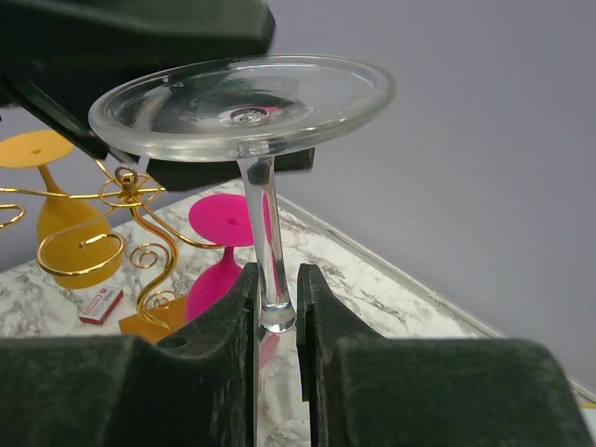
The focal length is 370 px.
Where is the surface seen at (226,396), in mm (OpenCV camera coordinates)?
(-12, 27, 58)

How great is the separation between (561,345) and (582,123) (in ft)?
1.181

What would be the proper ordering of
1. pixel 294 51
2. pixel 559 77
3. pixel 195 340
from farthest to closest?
pixel 294 51 → pixel 559 77 → pixel 195 340

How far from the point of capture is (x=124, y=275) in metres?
0.691

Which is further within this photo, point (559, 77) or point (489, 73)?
point (489, 73)

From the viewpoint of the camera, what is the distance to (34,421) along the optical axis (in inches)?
1.17

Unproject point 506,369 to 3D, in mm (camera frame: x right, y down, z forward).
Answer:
(19, 13, 33)

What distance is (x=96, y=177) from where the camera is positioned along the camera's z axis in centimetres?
75.5

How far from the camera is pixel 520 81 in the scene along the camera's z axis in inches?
19.25

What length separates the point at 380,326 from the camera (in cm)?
64.9

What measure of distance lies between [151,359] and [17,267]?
836 millimetres

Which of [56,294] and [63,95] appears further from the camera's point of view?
[56,294]

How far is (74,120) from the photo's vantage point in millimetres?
139

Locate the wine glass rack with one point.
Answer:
(128, 197)

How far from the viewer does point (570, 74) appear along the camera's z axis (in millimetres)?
448

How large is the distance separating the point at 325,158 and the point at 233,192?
0.903ft

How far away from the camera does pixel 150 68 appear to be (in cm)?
10.5

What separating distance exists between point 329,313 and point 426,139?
589 millimetres
